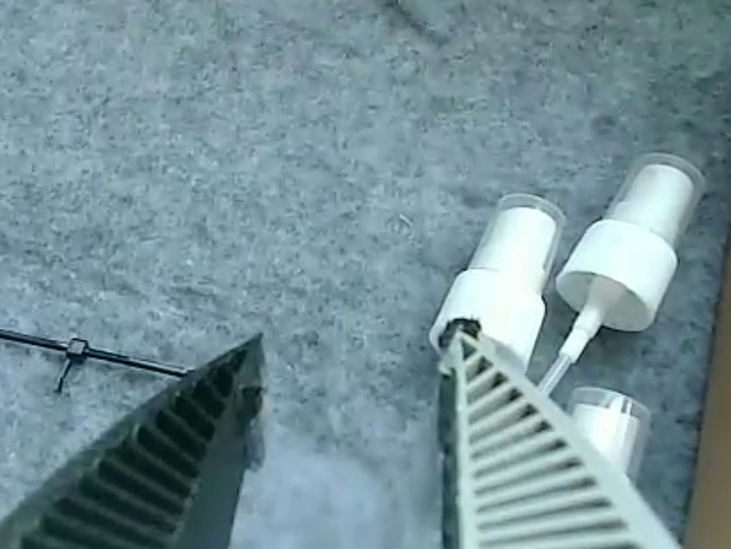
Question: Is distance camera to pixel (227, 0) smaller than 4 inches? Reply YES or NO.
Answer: NO

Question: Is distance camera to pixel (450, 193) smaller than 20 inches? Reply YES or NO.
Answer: YES

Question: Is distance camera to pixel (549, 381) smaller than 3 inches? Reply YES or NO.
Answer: NO

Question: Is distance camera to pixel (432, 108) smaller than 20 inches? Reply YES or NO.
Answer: YES

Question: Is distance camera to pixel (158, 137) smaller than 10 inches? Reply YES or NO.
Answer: YES

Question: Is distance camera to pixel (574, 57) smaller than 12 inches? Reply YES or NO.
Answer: YES

